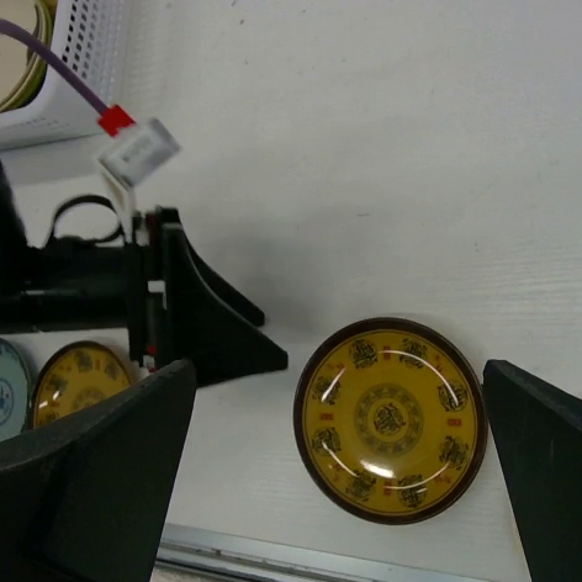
In which direction and by how much should the end effector translate sideways to align with the yellow-brown patterned plate seen at (390, 422)? right: 3.9 cm
Please estimate how far the yellow-brown patterned plate seen at (390, 422) lies ahead of the gripper tips along its pointing axis. 9.5 cm
